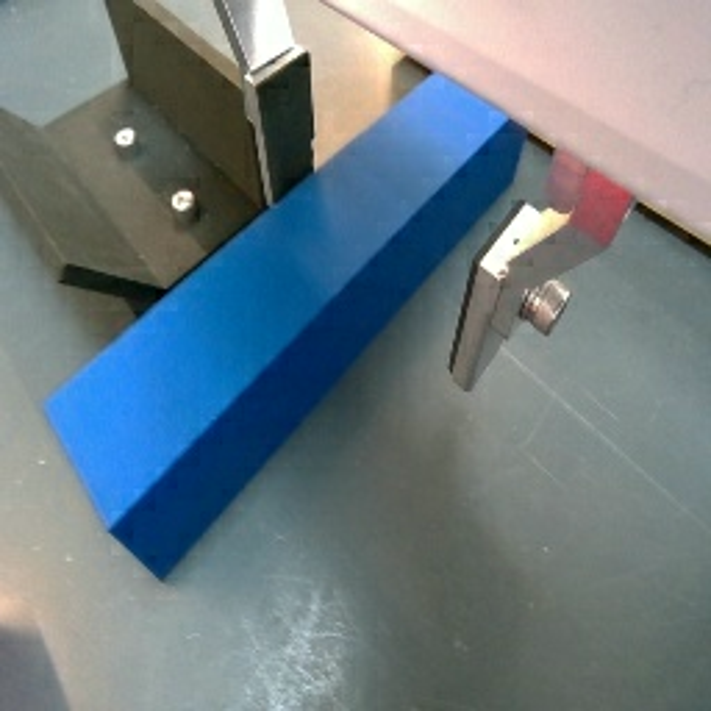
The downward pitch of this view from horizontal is 55 deg.
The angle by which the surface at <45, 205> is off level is 50 deg.
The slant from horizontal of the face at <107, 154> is 1 deg.
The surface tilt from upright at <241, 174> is 0 deg.
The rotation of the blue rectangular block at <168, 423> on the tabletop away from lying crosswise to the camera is 46 deg.
